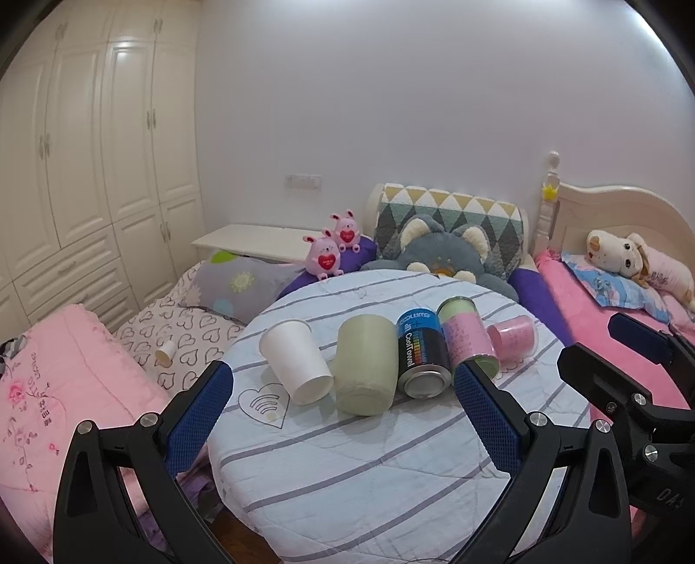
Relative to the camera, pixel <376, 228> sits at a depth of 116.5 cm.
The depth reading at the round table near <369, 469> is 21.8 cm.
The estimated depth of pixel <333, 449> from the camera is 23.9 cm.
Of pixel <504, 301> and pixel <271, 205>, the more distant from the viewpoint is pixel <271, 205>.
